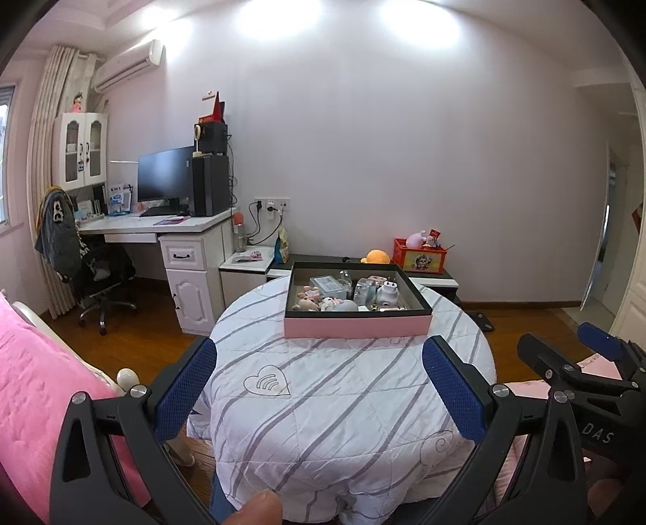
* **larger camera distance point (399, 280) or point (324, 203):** point (324, 203)
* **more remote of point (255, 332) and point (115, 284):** point (115, 284)
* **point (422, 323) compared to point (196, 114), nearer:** point (422, 323)
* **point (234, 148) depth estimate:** 151 centimetres
